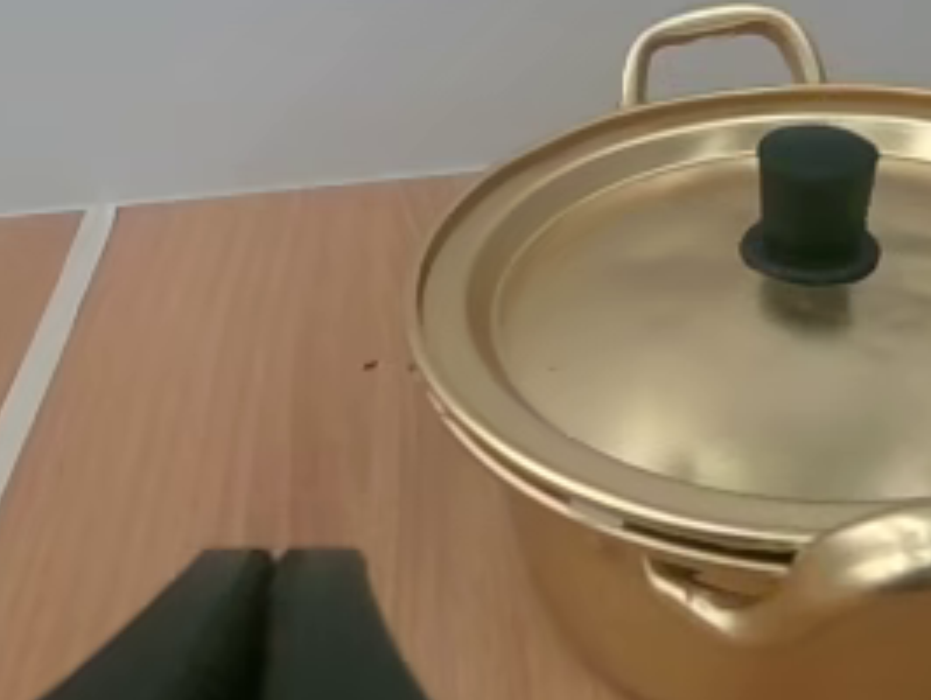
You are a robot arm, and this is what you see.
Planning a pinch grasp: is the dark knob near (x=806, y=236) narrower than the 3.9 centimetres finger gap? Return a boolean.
True

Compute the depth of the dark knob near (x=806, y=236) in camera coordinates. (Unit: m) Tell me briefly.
In camera coordinates, the dark knob near (x=806, y=236) has a depth of 0.27 metres.

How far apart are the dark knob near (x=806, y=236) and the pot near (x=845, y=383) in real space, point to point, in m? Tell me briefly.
distance from the dark knob near (x=806, y=236) to the pot near (x=845, y=383) is roughly 0.03 metres

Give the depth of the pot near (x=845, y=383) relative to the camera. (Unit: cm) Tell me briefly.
The pot near (x=845, y=383) lies at roughly 25 centimetres from the camera.

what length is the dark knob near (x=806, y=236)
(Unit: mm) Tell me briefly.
The longest visible dimension of the dark knob near (x=806, y=236) is 31 millimetres.

